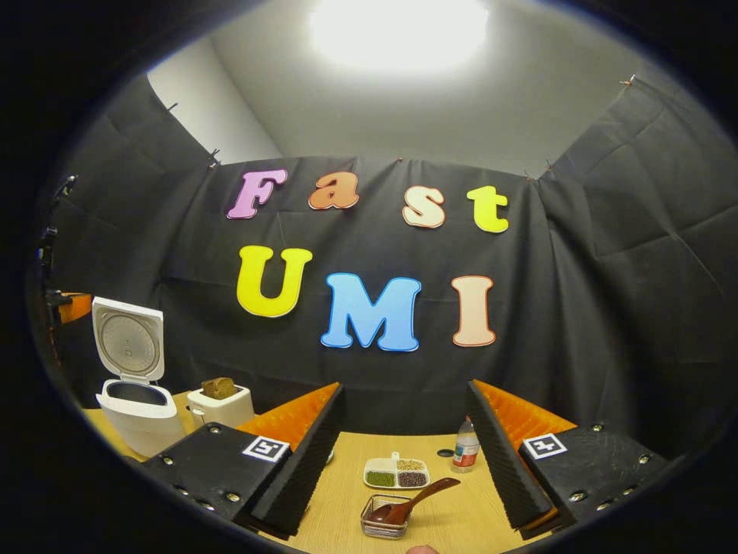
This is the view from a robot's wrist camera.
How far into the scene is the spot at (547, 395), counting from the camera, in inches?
Approx. 24.1 in
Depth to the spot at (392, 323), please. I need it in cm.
Approx. 87.2 cm
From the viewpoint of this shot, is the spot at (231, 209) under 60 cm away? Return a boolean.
False
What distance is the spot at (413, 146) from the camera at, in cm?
Approx. 233.1 cm
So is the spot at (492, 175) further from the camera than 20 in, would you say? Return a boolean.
True
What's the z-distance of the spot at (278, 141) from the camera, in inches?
Approx. 99.5 in
